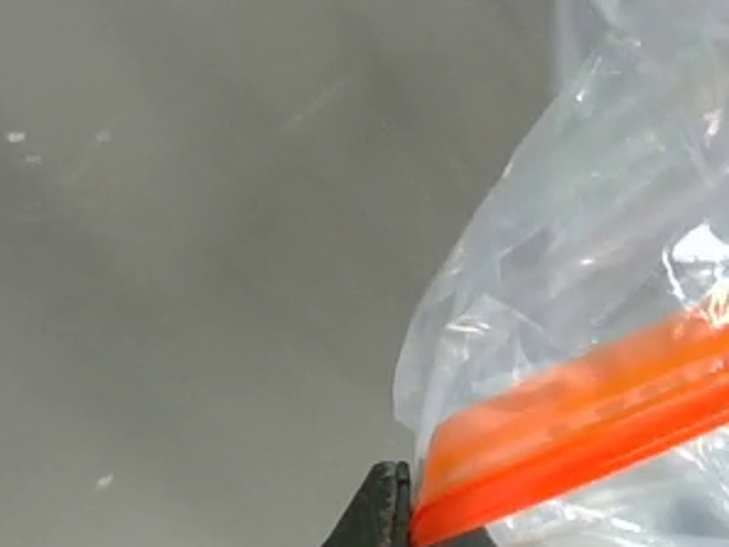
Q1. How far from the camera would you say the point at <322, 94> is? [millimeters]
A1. approximately 278 mm

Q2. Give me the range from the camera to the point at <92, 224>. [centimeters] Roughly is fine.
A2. approximately 26 cm

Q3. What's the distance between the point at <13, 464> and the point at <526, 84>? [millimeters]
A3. approximately 185 mm

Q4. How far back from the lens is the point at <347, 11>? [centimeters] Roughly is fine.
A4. approximately 28 cm

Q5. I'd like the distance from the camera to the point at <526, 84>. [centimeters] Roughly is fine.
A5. approximately 30 cm

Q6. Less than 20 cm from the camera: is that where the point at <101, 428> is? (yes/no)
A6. no

